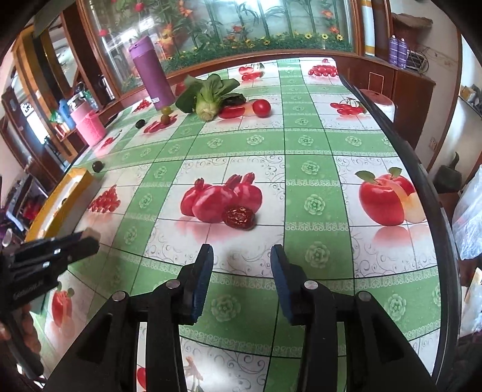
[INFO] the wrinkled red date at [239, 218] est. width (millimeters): 21
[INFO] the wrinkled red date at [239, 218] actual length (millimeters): 30
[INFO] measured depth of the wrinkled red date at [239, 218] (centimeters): 16.4
